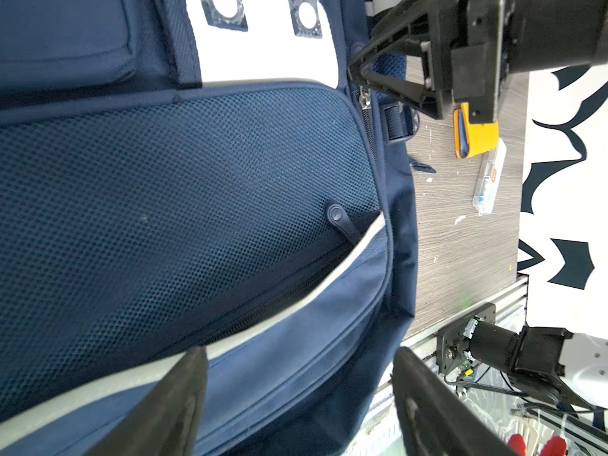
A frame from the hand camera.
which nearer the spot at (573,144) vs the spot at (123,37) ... the spot at (123,37)
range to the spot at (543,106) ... 0.61 m
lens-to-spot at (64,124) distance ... 0.10 m
